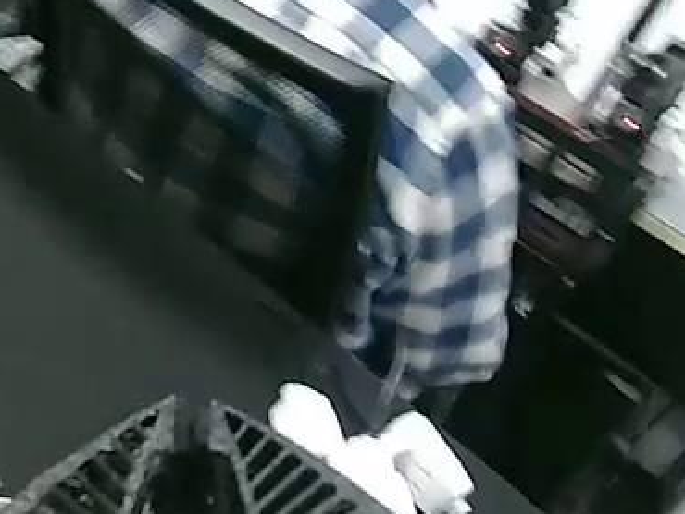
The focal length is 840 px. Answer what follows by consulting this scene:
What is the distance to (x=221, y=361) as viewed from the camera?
1.575 feet

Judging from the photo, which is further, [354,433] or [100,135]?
[100,135]

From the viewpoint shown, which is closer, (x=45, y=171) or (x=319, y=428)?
(x=319, y=428)

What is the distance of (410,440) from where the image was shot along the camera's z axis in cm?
45.8

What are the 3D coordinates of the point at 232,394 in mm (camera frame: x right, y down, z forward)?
(-61, 77, 460)

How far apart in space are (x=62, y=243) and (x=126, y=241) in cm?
4.9

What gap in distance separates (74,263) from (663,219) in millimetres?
1137

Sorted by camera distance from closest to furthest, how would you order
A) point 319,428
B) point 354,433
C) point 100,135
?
point 319,428
point 354,433
point 100,135

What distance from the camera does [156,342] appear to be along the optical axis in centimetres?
46.3

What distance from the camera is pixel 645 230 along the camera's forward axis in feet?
4.58

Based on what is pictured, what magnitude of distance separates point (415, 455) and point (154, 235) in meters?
0.23

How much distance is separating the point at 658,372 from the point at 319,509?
5.031 feet

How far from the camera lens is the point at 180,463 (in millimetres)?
110

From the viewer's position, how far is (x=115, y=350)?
0.44 meters

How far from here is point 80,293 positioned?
1.522 ft

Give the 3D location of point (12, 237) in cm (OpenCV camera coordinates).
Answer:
(-19.2, -1.2, 47.3)

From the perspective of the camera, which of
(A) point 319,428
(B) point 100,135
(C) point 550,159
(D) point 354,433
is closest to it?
(A) point 319,428

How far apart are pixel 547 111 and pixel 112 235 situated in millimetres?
836

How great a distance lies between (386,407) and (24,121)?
331 mm

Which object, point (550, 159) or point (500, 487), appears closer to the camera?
point (500, 487)

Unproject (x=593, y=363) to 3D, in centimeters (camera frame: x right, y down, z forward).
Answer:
(44.4, 19.1, 155.6)

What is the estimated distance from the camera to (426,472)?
46.0cm

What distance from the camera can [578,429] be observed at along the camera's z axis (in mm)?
1602
